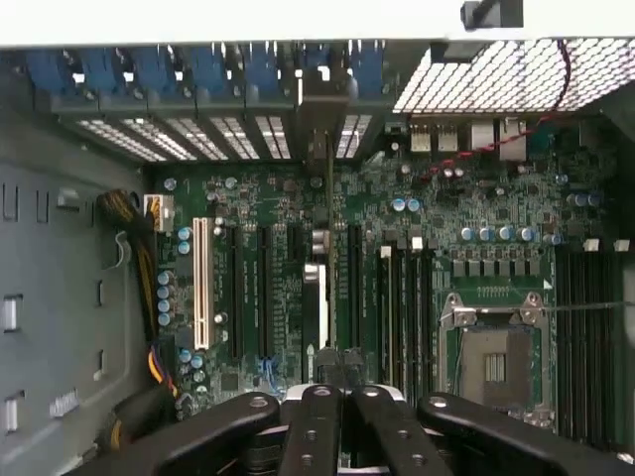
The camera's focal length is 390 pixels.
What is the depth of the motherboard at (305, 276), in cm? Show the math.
True size ≈ 27.2 cm
Opposite edges: (157, 278), (556, 275)
Apparent size = √((556 - 157)² + (278 - 275)²) = 399 px
Depth = focal length × true size / apparent size = 390 × 27.2 / 399 = 26.6 cm
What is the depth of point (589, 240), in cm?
25.0
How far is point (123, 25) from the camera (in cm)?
11.8
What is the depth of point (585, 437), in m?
0.264
